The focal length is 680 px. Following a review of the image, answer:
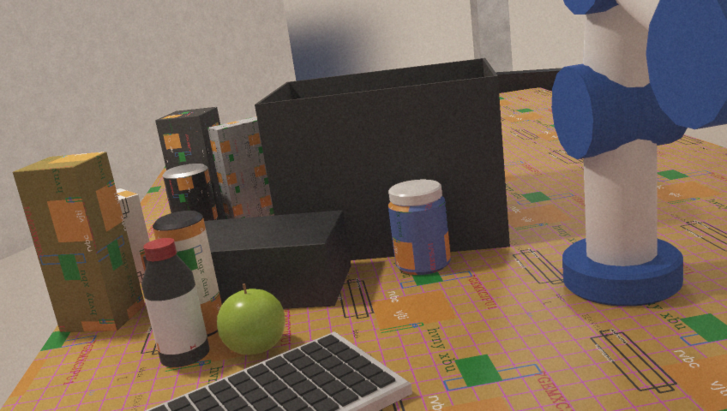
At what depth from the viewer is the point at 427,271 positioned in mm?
821

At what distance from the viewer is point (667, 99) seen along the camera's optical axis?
465mm

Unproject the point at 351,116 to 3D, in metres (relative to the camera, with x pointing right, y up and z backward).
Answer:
(-0.014, 0.110, -0.842)

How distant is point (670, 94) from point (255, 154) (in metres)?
0.700

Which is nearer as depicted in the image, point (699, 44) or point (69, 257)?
point (699, 44)

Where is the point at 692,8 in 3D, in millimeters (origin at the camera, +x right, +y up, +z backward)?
(204, 123, -422)

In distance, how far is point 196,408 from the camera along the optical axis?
1.931 ft

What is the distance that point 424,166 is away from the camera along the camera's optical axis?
853 millimetres

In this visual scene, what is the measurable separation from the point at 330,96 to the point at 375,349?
0.327 metres

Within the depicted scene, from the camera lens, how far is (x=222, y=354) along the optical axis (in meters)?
0.702

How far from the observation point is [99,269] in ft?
2.513

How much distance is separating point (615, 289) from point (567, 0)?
11.34 inches

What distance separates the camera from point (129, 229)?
906mm

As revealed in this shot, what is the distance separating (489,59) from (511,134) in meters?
1.357

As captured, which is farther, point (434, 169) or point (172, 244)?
point (434, 169)

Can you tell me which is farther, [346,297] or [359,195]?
[359,195]

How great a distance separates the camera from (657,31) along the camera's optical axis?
18.23 inches
